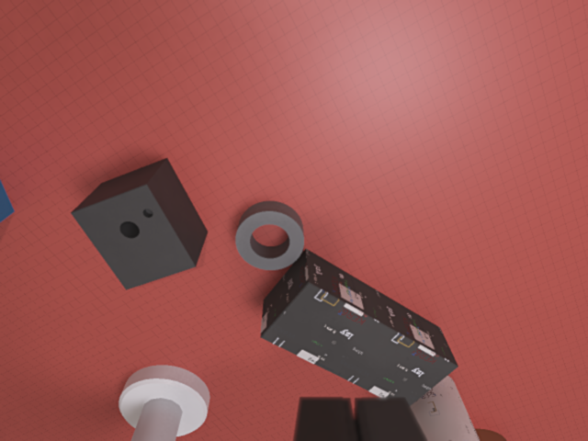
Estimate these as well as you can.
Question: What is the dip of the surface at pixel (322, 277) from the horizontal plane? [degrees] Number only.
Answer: 90

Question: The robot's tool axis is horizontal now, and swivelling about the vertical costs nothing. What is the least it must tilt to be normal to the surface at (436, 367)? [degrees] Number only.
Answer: 90

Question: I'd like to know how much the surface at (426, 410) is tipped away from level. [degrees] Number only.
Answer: 90

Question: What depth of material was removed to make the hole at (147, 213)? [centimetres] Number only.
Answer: 0.6

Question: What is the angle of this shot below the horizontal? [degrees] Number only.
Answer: 62

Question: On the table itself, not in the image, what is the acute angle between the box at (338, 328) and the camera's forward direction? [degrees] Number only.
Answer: 54

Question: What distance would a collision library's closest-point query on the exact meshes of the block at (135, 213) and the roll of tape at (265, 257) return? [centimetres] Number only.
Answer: 2.5

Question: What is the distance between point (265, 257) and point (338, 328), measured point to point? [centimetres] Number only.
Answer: 8.2

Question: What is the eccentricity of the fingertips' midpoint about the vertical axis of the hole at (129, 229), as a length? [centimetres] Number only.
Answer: 13.6

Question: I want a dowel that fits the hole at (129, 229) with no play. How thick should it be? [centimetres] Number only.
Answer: 1.3

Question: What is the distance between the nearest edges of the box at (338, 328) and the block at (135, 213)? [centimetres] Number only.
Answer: 7.7

